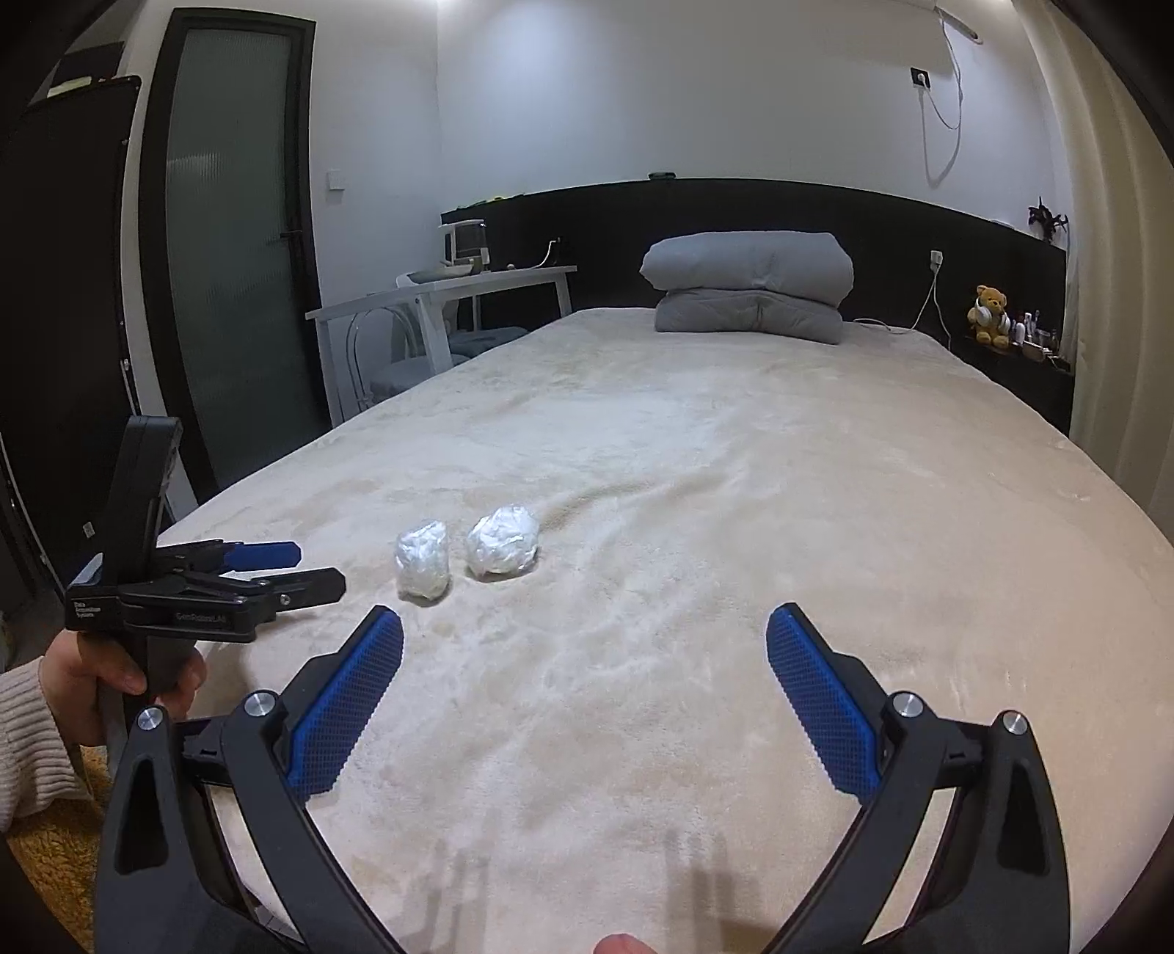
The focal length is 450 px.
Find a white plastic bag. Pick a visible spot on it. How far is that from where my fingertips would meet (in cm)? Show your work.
Where the fingertips would meet: pixel (585, 610), depth: about 12.9 cm
White plastic bag: pixel (503, 541), depth: about 34.8 cm
Ahead = object depth - fingertip depth = 34.8 - 12.9 = 21.9 cm
Right of the fingertips: about -6.2 cm
Down from the fingertips: about 0.7 cm
Straight-line distance = sqrt(ahead^2 + right^2 + down^2) = sqrt(21.9^2 + (-6.2)^2 + 0.7^2) = 22.8 cm
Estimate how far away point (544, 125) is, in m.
1.598
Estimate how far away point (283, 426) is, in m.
1.350
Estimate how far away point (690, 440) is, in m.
0.551
